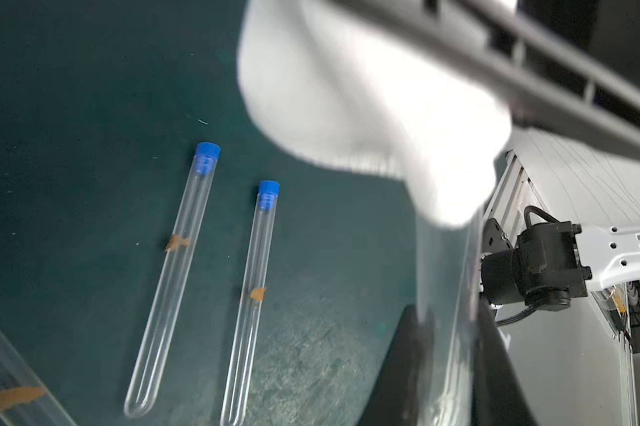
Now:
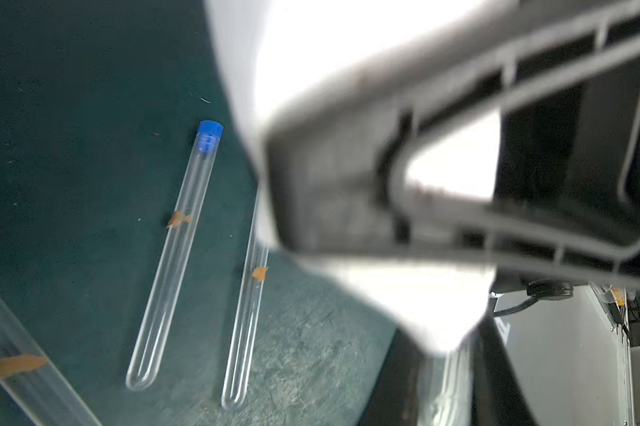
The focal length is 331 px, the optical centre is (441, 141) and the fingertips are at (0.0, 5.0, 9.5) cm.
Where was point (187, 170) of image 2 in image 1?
[184, 193]
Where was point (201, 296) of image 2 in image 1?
[199, 318]
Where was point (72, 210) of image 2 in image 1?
[69, 237]
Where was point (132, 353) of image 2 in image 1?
[130, 379]
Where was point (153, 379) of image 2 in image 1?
[151, 405]
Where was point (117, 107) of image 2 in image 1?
[113, 132]
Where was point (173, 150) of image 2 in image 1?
[170, 173]
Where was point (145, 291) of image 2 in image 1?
[144, 315]
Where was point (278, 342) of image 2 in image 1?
[276, 363]
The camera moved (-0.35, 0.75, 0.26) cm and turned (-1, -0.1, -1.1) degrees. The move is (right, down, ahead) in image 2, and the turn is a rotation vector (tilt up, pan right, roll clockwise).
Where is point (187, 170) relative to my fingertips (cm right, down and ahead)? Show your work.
Same point in image 1: (184, 193)
Lens distortion: small, but non-square pixels can throw off triangulation
Estimated depth ≈ 23.8 cm
Right of the camera = (x - centre x) · depth / focal length = (187 - 441) · 23.8 / 331 = -18.3 cm
Down from the camera = (y - centre y) · depth / focal length = (170 - 141) · 23.8 / 331 = 2.1 cm
Offset = (right, down, depth) - fingertips = (-18.3, 2.1, 23.8) - (0.0, 5.0, 9.5) = (-18.3, -2.9, 14.3) cm
Between the fingers? no
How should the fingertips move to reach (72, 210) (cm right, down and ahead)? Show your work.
Same point in image 1: (69, 237)
Lens distortion: small, but non-square pixels can throw off triangulation
Estimated depth ≈ 18.9 cm
Right of the camera ≈ -21.1 cm
Down from the camera ≈ 3.7 cm
Offset = (right, down, depth) - fingertips = (-21.1, 3.7, 18.9) - (0.0, 5.0, 9.5) = (-21.1, -1.3, 9.4) cm
Between the fingers? no
